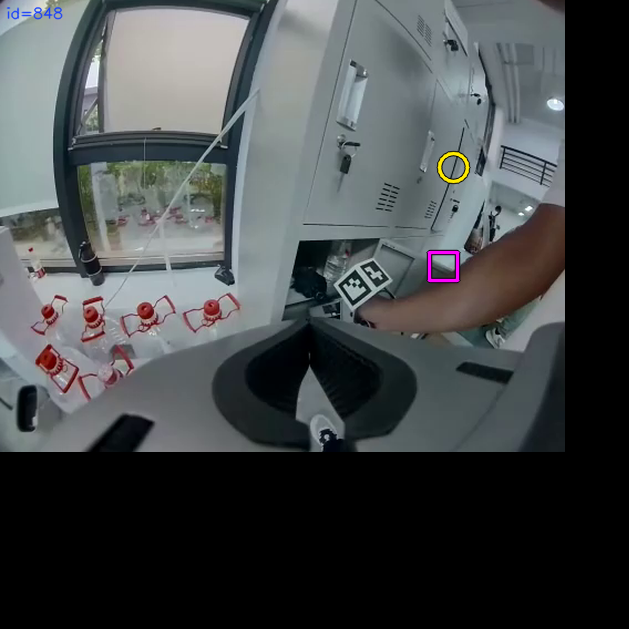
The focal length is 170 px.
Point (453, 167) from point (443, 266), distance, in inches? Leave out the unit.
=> 16.9
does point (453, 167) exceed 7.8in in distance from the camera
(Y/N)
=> Y
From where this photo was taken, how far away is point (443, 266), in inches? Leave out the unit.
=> 11.5
